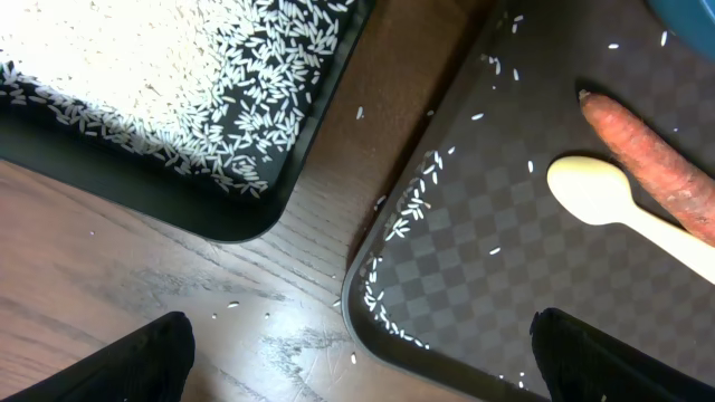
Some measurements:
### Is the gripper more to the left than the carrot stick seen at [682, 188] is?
Yes

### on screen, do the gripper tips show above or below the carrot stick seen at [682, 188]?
Below

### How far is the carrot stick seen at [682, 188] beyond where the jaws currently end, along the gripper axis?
Roughly 99 millimeters

